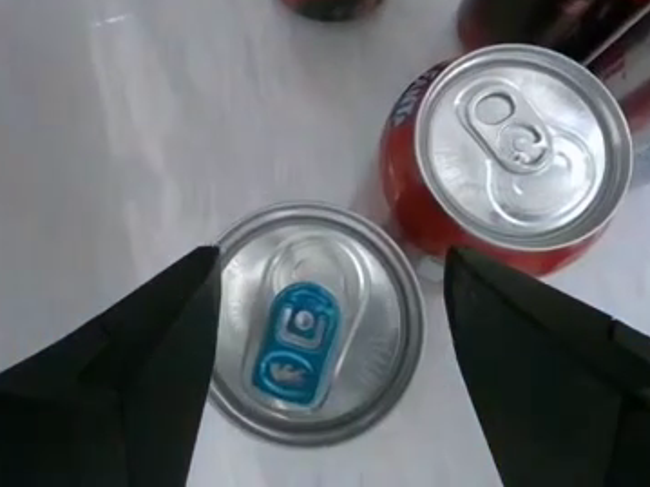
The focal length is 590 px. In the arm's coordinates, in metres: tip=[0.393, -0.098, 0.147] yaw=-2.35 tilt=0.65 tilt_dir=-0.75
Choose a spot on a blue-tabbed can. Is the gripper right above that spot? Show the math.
Blue-tabbed can: at (308, 323)
Where the gripper would land: (324, 280)
Gap right in the picture ≈ -0.003 m
Gap up in the picture ≈ -0.008 m
Picture right, in the arm's axes = (cos(yaw), sin(yaw)) = (cos(-2.35), sin(-2.35)) = (-0.703, -0.711)
Picture up, in the arm's axes = (-sin(yaw), cos(yaw)) = (0.711, -0.703)
Move = gap right * picture right + gap up * picture up = -0.003 * (-0.703, -0.711) + (-0.008) * (0.711, -0.703) = (-0.004, 0.008) m
New position = tip + move = (0.393, -0.098) + (-0.004, 0.008) = (0.389, -0.090) m
Distance to move = sqrt((-0.004)^2 + 0.008^2) = 0.009 m
Lined up (within 0.02 m)? 0.009 < 0.02, so yes
